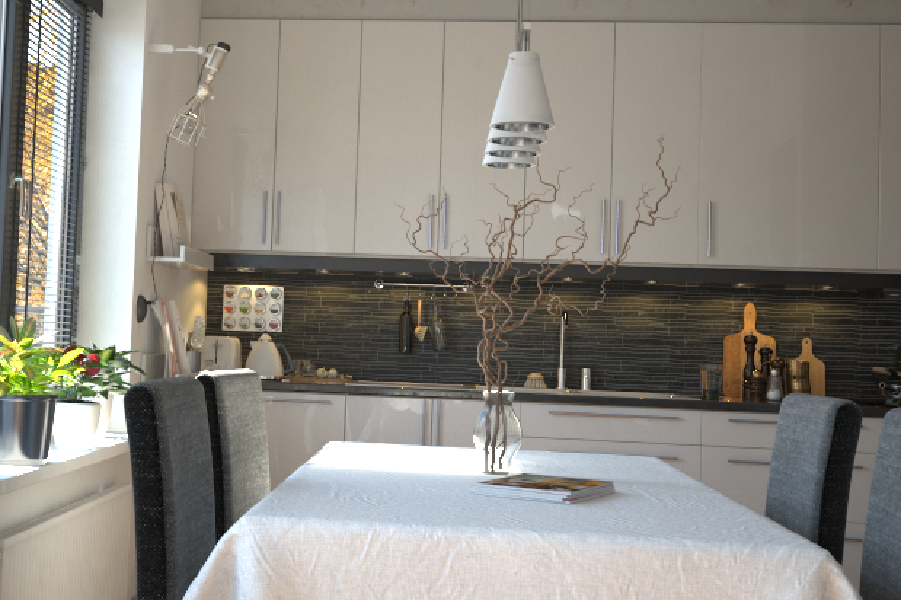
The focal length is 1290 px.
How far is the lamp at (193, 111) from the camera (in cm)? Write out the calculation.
Edges: (190, 46), (190, 147)
Real span ≈ 37.1 cm
Span in pixels = 147 − 46 = 101 px
Distance = focal length × real span ÷ span in pixels = 1290 × 37.1 ÷ 101 = 473.9 cm
